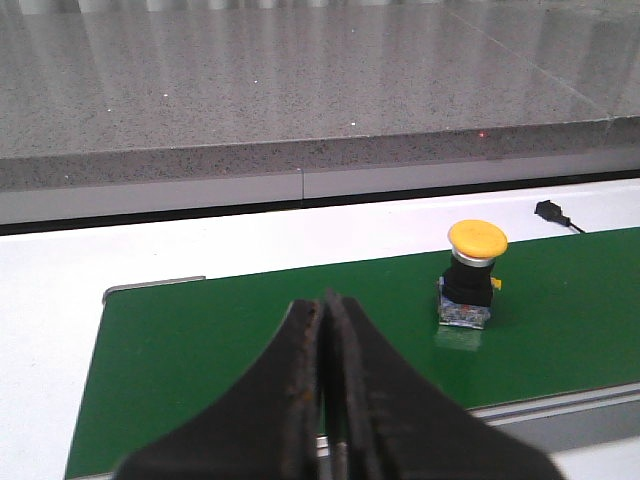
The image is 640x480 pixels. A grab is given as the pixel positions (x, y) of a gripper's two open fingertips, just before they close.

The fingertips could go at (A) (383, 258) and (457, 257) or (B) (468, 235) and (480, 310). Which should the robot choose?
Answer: B

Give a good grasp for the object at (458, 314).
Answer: [[427, 258], [516, 279]]

